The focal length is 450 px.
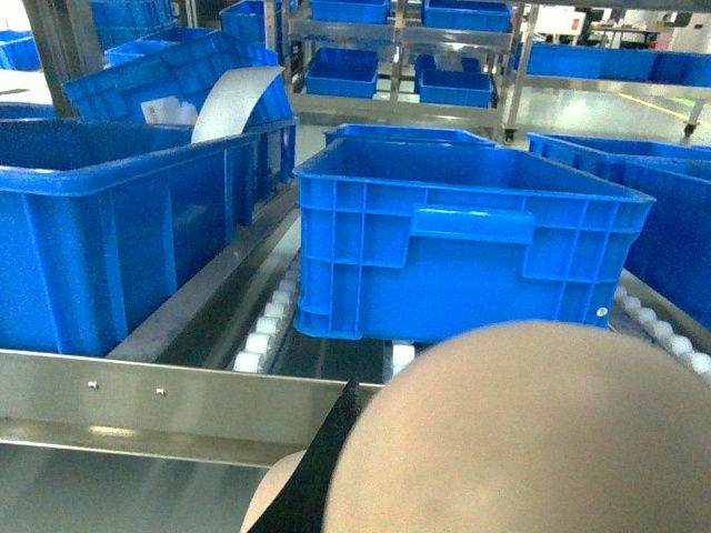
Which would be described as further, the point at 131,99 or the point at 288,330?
the point at 131,99

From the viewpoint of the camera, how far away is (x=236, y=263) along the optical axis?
0.578 meters

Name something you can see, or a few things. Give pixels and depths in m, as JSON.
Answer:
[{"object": "cream-beige tray", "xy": [522, 434], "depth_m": 0.065}]

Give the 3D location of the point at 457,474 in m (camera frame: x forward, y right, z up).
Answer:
(0.063, 0.013, -0.028)

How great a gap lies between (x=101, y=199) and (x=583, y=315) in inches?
16.86

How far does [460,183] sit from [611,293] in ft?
1.418

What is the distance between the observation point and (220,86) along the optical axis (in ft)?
2.399

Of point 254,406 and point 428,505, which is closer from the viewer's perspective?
point 428,505

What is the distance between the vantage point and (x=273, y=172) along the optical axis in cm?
101.0

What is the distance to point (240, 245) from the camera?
649 millimetres

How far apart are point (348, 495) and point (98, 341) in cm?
37.3

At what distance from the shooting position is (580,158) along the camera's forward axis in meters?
0.865

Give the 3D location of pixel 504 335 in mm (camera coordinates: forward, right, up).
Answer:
(83, 26, -11)

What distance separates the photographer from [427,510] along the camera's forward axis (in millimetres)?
62

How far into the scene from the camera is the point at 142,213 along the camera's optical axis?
1.348 ft

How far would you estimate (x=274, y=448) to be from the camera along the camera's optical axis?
1.307ft

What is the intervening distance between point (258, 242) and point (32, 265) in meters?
0.343

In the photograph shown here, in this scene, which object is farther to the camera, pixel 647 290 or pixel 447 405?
pixel 647 290
